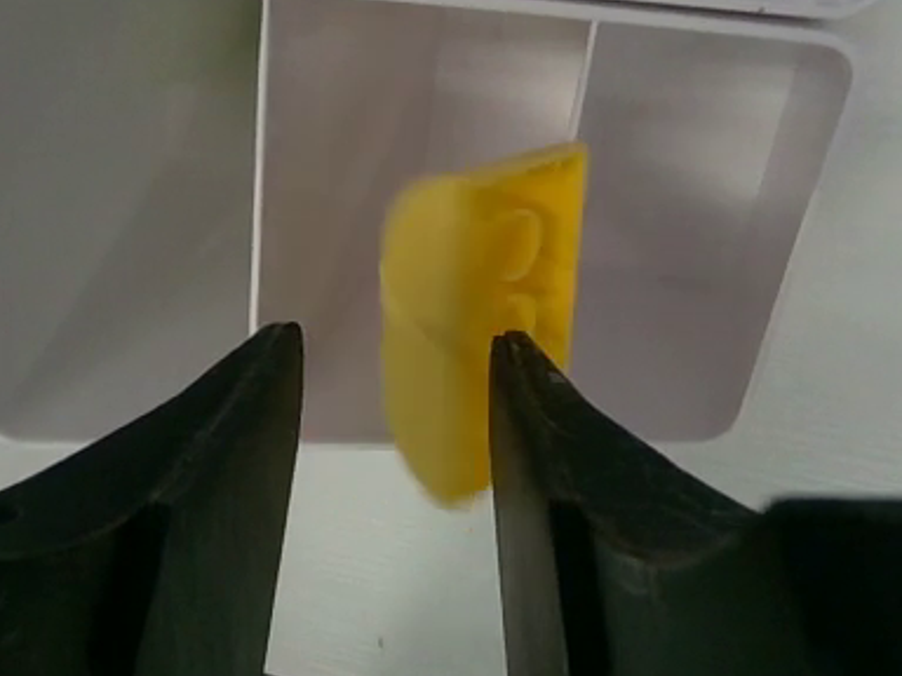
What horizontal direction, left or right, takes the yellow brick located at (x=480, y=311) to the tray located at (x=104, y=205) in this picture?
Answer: left
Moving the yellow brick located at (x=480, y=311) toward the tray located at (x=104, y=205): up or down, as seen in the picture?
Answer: up
